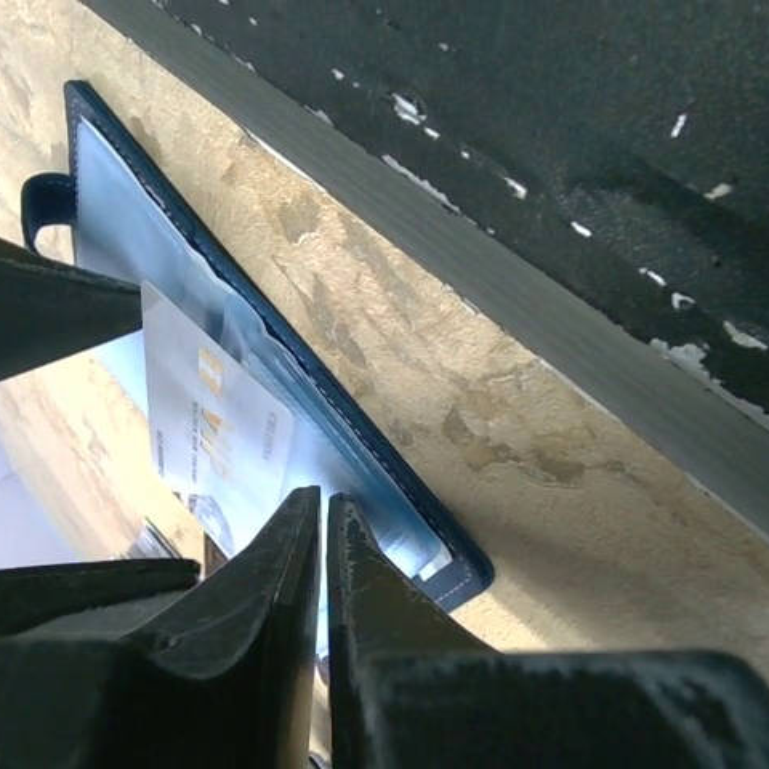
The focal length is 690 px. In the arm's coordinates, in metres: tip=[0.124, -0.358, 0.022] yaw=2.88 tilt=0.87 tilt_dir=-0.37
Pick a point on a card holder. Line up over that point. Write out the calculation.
Card holder: pixel (313, 377)
Spot straight below the gripper: (376, 469)
Offset right in the image ≈ -0.014 m
Offset up in the image ≈ 0.021 m
Image right, in the arm's axes = (cos(yaw), sin(yaw)) = (cos(2.88), sin(2.88)) = (-0.966, 0.259)
Image up, in the arm's axes = (-sin(yaw), cos(yaw)) = (-0.259, -0.966)
Move = offset right * image right + offset up * image up = -0.014 * (-0.966, 0.259) + 0.021 * (-0.259, -0.966) = (0.008, -0.024) m
New position = tip + move = (0.124, -0.358) + (0.008, -0.024) = (0.132, -0.382) m
Distance to move = sqrt(0.008^2 + (-0.024)^2) = 0.025 m
Lined up before moving (within 0.02 m)? 0.025 >= 0.02, so no
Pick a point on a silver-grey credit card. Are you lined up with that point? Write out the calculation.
Silver-grey credit card: pixel (217, 420)
Spot straight below the gripper: (376, 469)
Offset right in the image ≈ -0.046 m
Offset up in the image ≈ -0.012 m (measured in the arm's xy plane; from this camera angle, the point appears above the landing spot)
Image right, in the arm's axes = (cos(yaw), sin(yaw)) = (cos(2.88), sin(2.88)) = (-0.966, 0.259)
Image up, in the arm's axes = (-sin(yaw), cos(yaw)) = (-0.259, -0.966)
Move = offset right * image right + offset up * image up = -0.046 * (-0.966, 0.259) + (-0.012) * (-0.259, -0.966) = (0.048, 0.000) m
New position = tip + move = (0.124, -0.358) + (0.048, 0.000) = (0.172, -0.358) m
Distance to move = sqrt(0.048^2 + 0.000^2) = 0.048 m
Lined up (within 0.02 m)? 0.048 >= 0.02, so no
